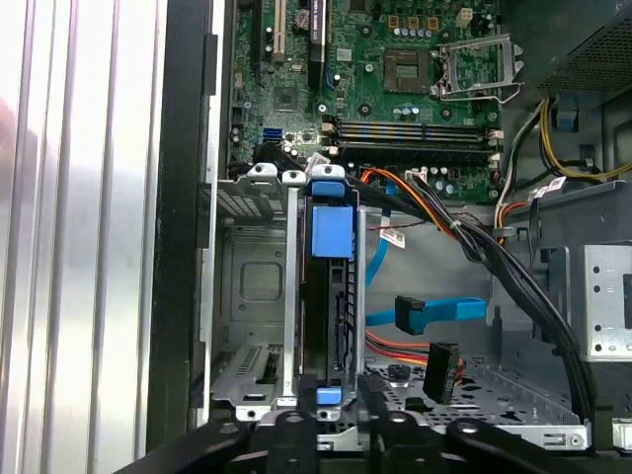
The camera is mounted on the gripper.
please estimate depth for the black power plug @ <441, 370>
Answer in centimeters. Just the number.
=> 17.9
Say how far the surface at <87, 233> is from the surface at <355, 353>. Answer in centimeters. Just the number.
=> 27.7
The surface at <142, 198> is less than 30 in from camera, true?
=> Yes.
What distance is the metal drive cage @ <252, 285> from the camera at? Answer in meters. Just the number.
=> 0.352
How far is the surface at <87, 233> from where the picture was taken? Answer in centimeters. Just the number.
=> 35.2
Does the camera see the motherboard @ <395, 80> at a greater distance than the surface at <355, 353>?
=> Yes.
